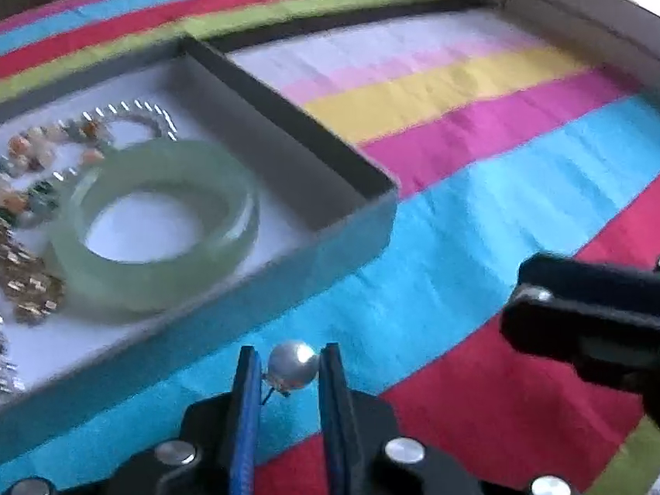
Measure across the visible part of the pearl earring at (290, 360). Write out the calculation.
Actual size ≈ 1.4 cm
Opposite edges: (290, 393), (291, 340)
Size in pixels = sqrt((291 - 290)^2 + (393 - 340)^2) = 53 px
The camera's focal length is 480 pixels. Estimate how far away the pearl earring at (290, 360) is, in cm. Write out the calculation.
Distance = focal length * actual size / size in pixels = 480 * 1.4 / 53 = 12.7 cm
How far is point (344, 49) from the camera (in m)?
0.314
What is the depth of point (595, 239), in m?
0.188
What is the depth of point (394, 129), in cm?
24.3
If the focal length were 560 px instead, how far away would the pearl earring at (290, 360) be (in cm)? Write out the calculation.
Distance = focal length * actual size / size in pixels = 560 * 1.4 / 53 = 14.8 cm
